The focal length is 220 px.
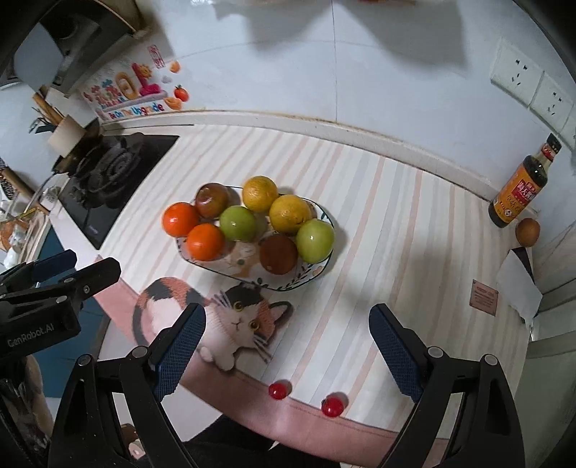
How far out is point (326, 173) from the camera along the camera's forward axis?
41.6 cm

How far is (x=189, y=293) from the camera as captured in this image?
350 millimetres

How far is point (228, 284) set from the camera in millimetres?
348

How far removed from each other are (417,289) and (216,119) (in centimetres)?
62.4

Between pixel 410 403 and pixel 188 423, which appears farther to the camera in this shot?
pixel 188 423

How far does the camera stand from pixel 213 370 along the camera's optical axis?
290 millimetres

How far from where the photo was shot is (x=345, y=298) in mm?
314

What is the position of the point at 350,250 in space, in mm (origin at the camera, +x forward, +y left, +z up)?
(344, -102, -9)

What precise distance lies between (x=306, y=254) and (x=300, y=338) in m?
0.122

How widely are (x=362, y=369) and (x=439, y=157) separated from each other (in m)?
0.419

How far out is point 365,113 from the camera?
14.32 inches

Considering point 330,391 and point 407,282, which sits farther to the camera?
point 407,282

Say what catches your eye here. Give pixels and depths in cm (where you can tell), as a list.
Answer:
- hood (72, 43)
- white tiled wall (324, 72): 31.6 cm
- plate (305, 273): 32.1 cm
- black gas stove (108, 173): 52.6 cm
- brown sauce bottle (522, 187)
- striped mat (378, 223): 35.7 cm

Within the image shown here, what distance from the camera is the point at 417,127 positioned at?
0.328 m

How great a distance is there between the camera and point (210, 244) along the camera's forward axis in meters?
0.327

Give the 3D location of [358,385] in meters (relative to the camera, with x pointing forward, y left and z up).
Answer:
(0.257, -0.101, -0.197)

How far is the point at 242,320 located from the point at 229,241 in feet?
0.442

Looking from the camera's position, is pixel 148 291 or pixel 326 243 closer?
pixel 326 243
